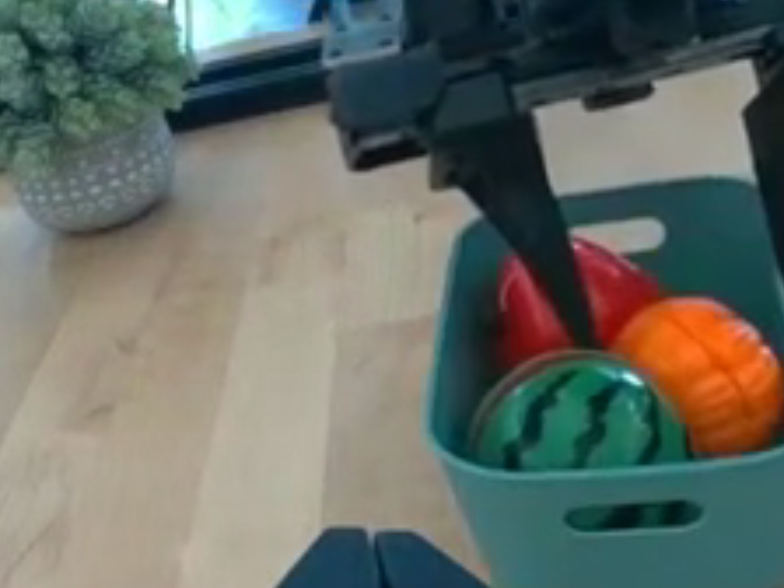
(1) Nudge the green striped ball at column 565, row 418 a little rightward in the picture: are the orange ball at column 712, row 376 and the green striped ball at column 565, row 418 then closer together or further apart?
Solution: closer together
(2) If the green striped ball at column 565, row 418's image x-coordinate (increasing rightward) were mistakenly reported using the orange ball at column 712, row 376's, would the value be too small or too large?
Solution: too large
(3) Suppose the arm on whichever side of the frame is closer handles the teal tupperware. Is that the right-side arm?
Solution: yes
